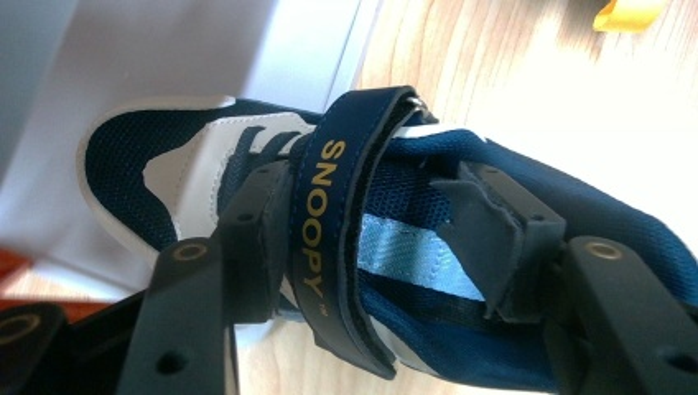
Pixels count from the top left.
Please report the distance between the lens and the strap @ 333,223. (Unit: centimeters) 9.2cm, roughly.
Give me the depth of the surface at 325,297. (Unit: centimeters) Maybe 9.7cm.
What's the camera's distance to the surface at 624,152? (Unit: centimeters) 18.2cm, roughly.
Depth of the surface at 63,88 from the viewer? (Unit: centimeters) Close to 21.3cm.
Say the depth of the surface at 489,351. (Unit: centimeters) 9.8cm or so.
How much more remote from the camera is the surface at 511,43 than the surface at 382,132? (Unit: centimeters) Estimated 9.7cm.
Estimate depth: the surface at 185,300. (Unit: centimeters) 6.1cm.
